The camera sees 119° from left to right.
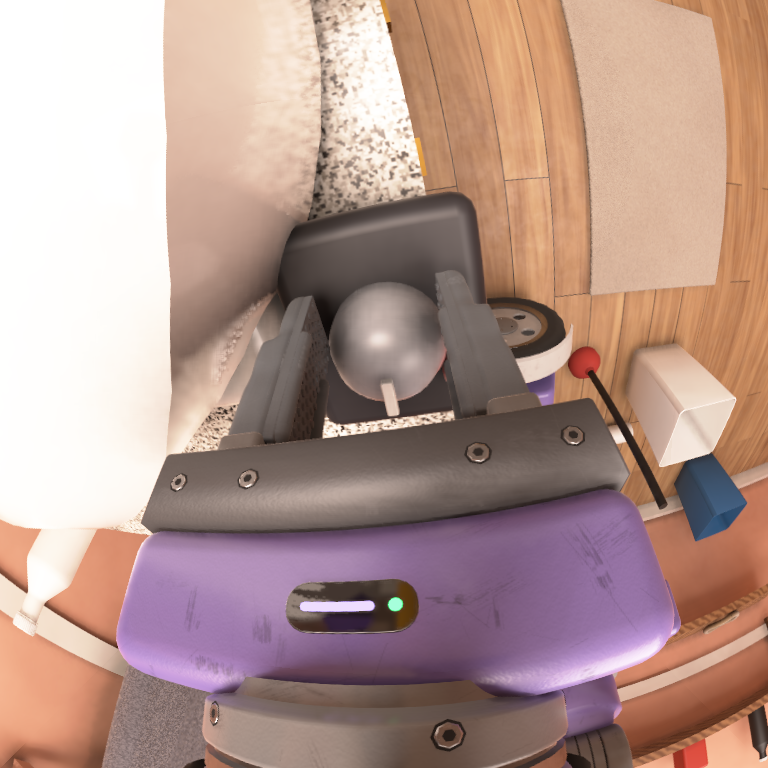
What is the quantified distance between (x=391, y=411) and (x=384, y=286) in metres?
0.05

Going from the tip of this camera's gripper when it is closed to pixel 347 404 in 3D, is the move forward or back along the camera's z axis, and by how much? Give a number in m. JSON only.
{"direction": "forward", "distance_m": 0.054}

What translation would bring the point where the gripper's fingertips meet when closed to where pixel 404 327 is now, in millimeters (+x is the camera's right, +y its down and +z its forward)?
(10, 7, -6)

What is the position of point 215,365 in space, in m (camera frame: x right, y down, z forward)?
(-0.064, -0.007, 0.130)

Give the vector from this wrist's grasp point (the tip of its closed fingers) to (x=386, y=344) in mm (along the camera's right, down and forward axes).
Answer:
(3, 14, -6)

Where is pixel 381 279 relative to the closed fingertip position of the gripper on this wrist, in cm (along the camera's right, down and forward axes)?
(0.1, -1.7, 0.9)

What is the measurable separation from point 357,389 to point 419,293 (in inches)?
1.99

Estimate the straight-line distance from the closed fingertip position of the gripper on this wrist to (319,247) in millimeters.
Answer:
40

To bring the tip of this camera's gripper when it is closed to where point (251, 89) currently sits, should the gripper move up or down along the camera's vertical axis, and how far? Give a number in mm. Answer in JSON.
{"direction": "up", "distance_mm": 56}

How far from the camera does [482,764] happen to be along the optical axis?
0.02 meters

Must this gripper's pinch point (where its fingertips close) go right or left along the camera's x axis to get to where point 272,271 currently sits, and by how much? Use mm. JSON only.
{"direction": "left", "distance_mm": 46}

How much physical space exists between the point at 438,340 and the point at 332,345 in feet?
0.15

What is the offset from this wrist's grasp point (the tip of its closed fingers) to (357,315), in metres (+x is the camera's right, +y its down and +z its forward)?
(-0.009, 0.002, -0.002)

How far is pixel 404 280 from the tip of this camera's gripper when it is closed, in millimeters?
22

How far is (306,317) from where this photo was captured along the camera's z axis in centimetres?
13.2

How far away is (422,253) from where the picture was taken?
0.15 meters

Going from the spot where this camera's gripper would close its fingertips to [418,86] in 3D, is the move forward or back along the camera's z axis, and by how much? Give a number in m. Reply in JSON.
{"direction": "forward", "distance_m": 0.555}

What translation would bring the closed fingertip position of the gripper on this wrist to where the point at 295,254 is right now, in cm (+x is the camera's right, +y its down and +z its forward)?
(-3.7, -2.8, 0.3)

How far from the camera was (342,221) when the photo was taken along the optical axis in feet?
0.48

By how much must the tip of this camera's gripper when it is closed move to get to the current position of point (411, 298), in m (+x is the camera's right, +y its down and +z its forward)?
(0.013, -0.006, 0.001)
